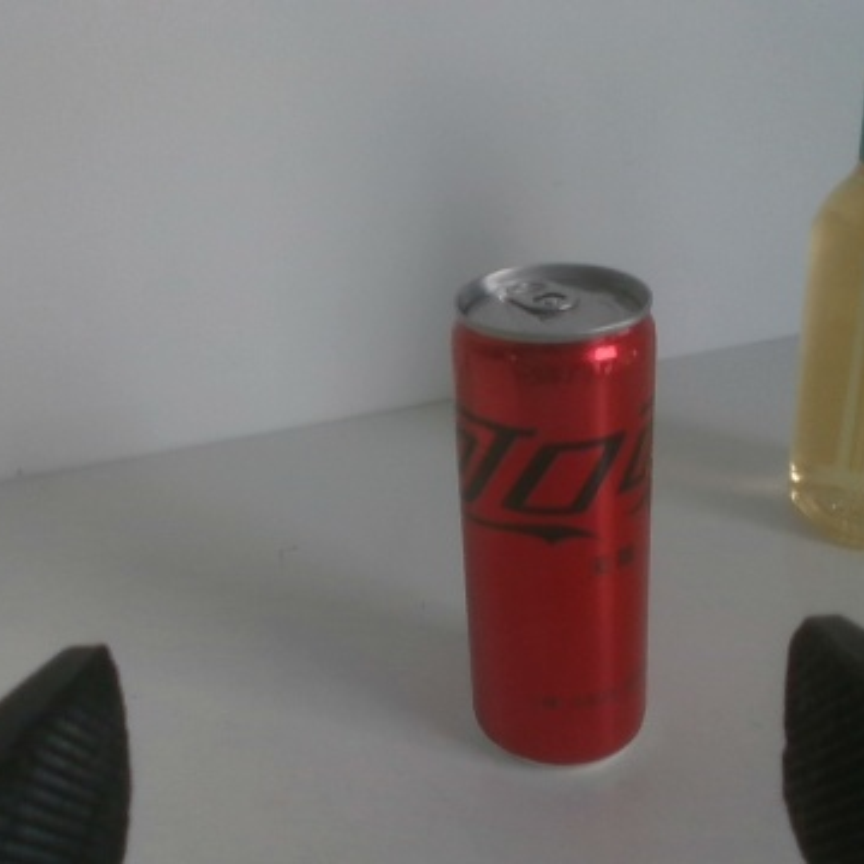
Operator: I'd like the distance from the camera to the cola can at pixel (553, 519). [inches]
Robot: 11.6 in
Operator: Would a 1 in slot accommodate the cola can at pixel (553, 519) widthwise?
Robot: No
